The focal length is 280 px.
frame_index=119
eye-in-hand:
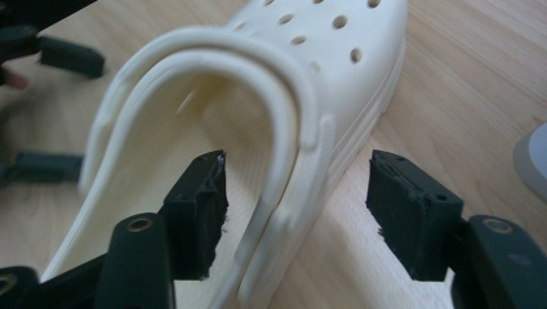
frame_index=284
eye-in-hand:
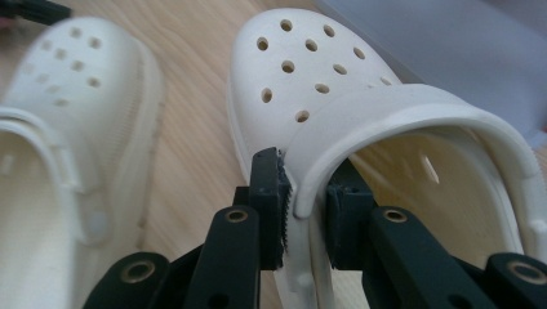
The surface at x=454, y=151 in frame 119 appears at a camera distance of 16.1 cm.
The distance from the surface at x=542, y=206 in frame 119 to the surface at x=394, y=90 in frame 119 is 9.7 cm.
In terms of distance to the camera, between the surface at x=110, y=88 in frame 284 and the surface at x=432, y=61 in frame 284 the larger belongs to the surface at x=432, y=61 in frame 284.
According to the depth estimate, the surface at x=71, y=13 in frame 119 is 27.3 cm from the camera.
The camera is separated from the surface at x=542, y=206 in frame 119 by 14.3 cm.
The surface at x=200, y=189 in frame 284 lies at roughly 22.6 cm from the camera.
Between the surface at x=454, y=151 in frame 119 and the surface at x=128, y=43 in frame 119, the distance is 26.3 cm.
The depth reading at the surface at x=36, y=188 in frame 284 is 21.7 cm.
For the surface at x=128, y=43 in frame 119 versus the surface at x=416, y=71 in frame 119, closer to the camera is the surface at x=416, y=71 in frame 119.
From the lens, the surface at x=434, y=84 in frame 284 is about 23.3 cm away.
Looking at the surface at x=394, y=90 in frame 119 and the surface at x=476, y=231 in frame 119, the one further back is the surface at x=394, y=90 in frame 119.
